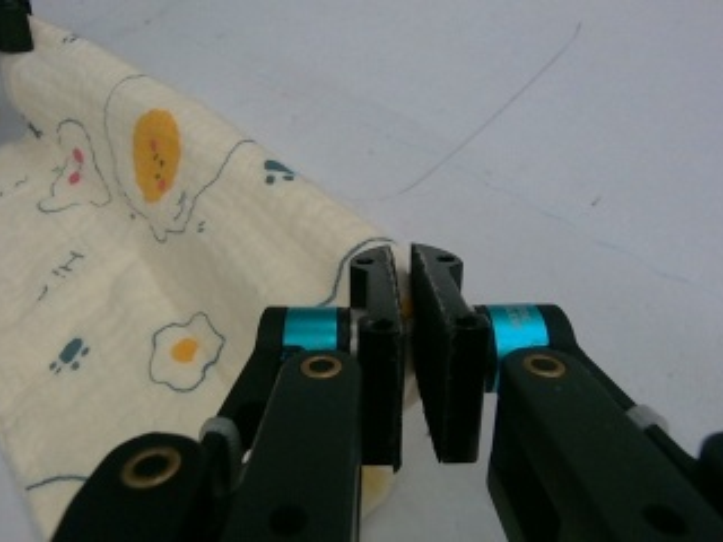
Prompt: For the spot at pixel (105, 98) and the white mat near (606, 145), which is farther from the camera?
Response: The spot at pixel (105, 98).

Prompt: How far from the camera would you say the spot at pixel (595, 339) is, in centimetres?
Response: 13.4 centimetres.

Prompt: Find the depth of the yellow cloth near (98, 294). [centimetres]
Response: 19.2 centimetres.

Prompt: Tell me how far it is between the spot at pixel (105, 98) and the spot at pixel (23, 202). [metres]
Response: 0.079 metres.

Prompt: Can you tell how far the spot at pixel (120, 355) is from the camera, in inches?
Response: 6.7 inches.

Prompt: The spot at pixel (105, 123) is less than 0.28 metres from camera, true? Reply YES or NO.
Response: YES.

